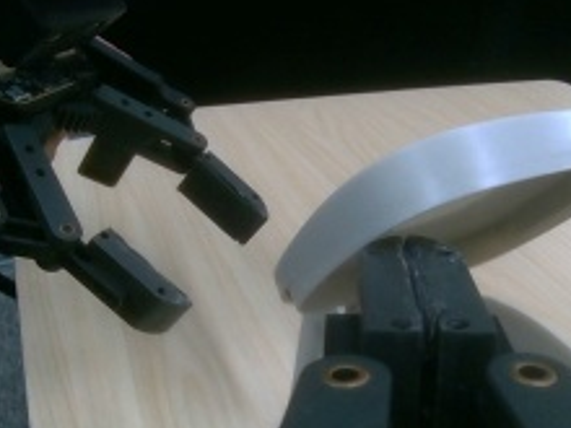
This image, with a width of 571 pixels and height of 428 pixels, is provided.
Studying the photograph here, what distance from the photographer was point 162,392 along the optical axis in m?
0.26

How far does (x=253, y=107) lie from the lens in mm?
517

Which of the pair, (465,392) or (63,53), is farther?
(63,53)

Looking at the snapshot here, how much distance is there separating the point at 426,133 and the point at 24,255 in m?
0.38

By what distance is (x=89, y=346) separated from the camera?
27.9cm

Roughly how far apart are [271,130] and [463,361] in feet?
1.38

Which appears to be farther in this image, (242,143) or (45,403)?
(242,143)

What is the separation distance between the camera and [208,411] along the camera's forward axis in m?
0.25

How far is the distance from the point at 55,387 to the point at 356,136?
31.5 centimetres

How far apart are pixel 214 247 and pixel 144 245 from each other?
41 millimetres

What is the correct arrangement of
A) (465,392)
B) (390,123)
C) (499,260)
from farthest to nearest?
(390,123), (499,260), (465,392)

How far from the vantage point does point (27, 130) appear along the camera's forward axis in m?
0.21

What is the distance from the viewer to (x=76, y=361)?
0.888ft

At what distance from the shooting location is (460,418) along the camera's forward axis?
7.1cm

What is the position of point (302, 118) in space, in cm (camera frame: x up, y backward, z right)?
(8.5, -50.7, 1.7)

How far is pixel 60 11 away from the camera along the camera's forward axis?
7.93 inches

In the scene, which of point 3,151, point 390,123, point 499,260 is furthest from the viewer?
point 390,123

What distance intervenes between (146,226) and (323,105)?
0.782 ft

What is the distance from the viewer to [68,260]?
20.4 cm

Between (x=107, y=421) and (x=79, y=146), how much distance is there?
253 mm

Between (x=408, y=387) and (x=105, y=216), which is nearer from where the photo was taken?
(x=408, y=387)

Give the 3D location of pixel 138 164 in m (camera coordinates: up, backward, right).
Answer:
(0.035, -0.423, -0.103)

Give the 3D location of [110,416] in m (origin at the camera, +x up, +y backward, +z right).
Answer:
(-0.087, -0.246, -0.074)
